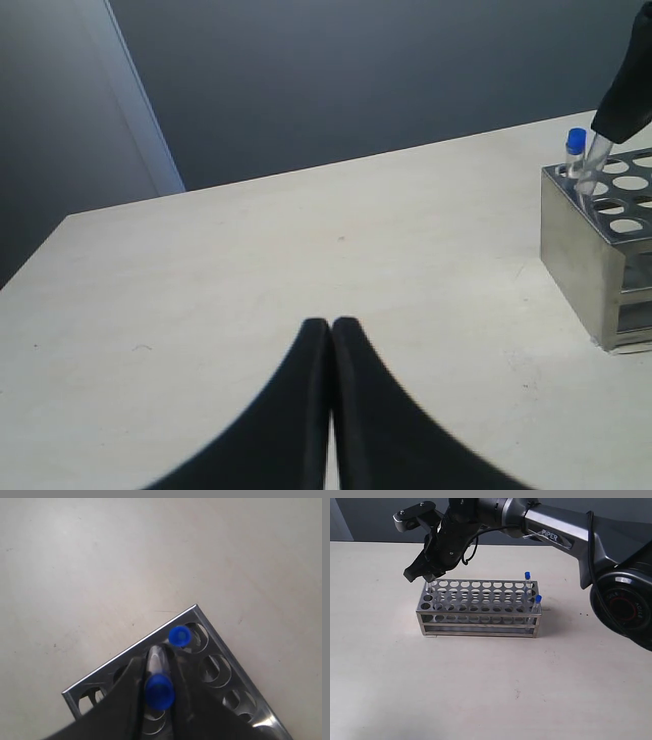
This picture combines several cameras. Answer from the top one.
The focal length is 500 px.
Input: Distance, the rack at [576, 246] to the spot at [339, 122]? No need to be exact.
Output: about 73 centimetres
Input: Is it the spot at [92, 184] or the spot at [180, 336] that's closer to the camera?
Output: the spot at [180, 336]
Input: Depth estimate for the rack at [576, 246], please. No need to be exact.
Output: about 36 centimetres
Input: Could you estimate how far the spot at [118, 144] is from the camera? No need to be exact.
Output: about 103 centimetres
